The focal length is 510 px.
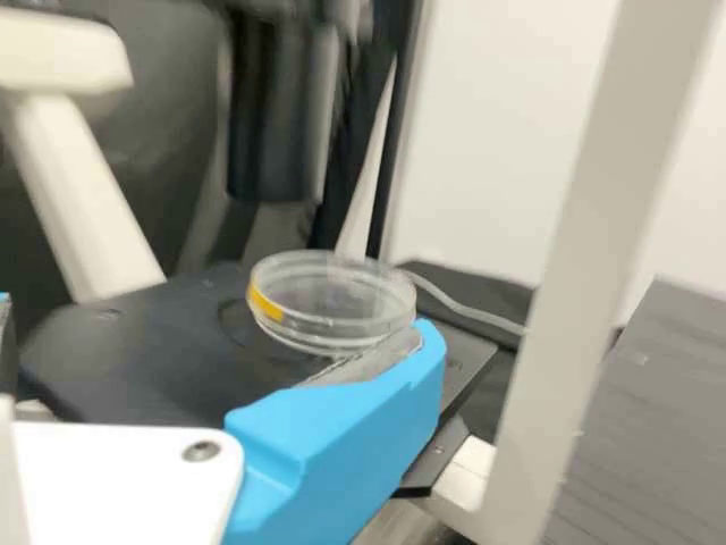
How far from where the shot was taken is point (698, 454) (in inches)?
10.81

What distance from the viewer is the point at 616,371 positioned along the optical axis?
35.4cm

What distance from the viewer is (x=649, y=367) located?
0.37 metres

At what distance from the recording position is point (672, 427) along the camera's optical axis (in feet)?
0.97

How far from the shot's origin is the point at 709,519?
22.8cm

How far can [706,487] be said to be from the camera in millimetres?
249

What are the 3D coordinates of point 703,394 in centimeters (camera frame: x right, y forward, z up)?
(22.8, 34.3, -8.2)

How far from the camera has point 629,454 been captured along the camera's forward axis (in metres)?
0.27

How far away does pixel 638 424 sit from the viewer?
295mm

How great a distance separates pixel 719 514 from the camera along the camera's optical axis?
0.757 feet
